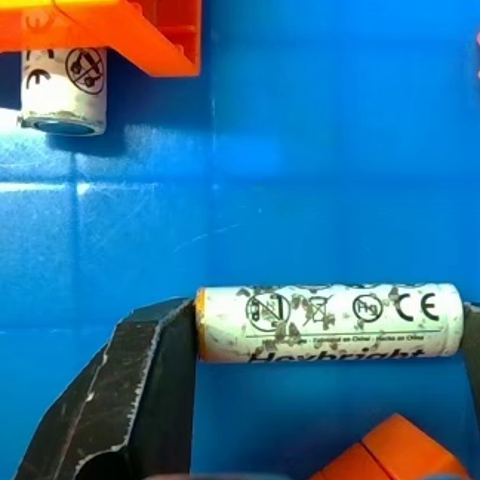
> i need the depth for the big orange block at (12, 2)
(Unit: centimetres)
approx. 7.8 centimetres
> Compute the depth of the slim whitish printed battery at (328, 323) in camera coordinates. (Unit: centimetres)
approx. 10.4 centimetres
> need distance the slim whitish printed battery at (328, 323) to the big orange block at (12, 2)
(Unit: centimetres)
approx. 6.8 centimetres
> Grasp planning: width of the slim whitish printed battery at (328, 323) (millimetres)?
approx. 13 millimetres
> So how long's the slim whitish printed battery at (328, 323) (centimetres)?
approx. 4.9 centimetres
